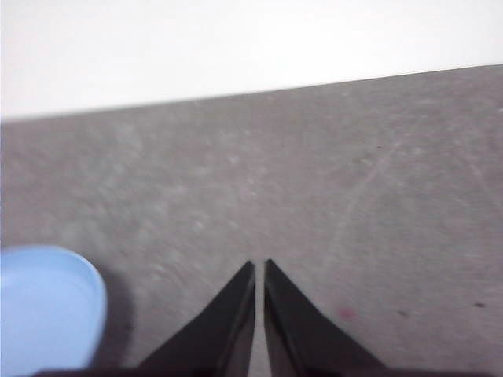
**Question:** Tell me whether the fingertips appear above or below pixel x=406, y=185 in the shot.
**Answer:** below

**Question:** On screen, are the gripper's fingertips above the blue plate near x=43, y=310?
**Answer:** yes

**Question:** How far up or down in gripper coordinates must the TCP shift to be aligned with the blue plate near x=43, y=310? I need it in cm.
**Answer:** down by 12.1 cm

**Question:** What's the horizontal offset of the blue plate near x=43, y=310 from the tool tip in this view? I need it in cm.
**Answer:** left by 17.0 cm

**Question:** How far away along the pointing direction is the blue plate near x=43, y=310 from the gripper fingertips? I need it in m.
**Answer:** 0.123 m

